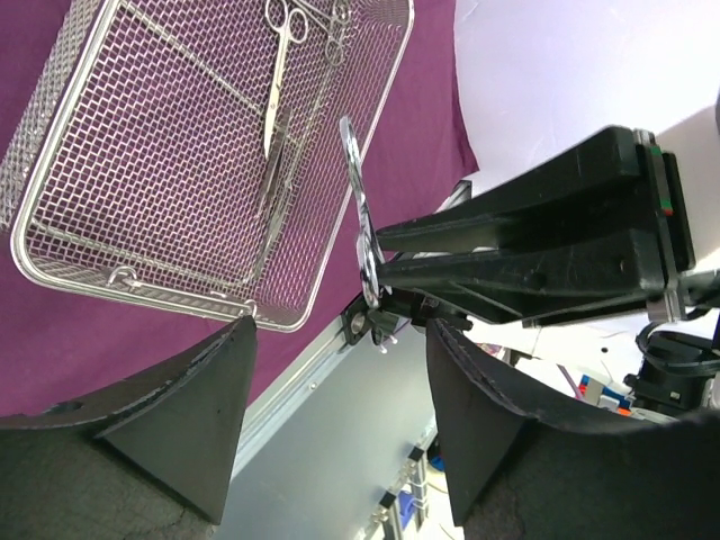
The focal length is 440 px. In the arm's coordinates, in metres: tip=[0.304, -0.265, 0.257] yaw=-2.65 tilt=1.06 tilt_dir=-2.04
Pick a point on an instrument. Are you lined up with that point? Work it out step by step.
Instrument: at (288, 36)
Where the gripper would land, going straight down: (45, 223)
Offset right in the picture ~ 0.222 m
Offset up in the picture ~ 0.128 m
Picture right, in the arm's axes = (cos(yaw), sin(yaw)) = (cos(-2.65), sin(-2.65)) = (-0.882, -0.472)
Picture up, in the arm's axes = (-sin(yaw), cos(yaw)) = (0.472, -0.882)
Move = offset right * picture right + offset up * picture up = 0.222 * (-0.882, -0.472) + 0.128 * (0.472, -0.882) = (-0.135, -0.218) m
Goal = tip + move = (0.304, -0.265) + (-0.135, -0.218) = (0.169, -0.483) m
Distance to move = sqrt((-0.135)**2 + (-0.218)**2) = 0.256 m
Lined up (within 0.02 m)? 0.256 >= 0.02, so no
